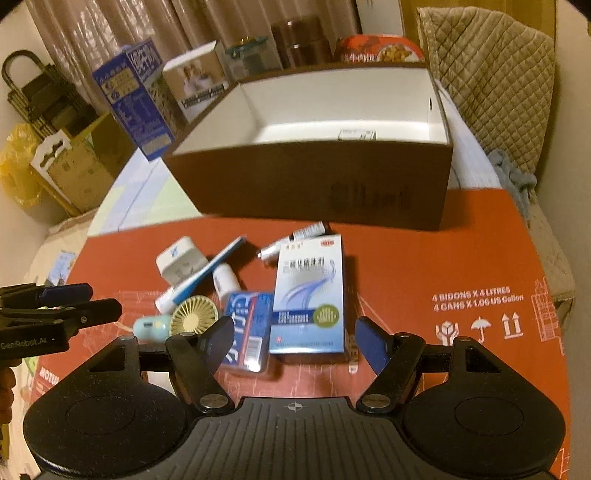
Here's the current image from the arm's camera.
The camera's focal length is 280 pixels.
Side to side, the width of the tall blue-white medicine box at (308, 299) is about 6 cm.
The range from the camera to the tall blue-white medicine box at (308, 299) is 24 cm.
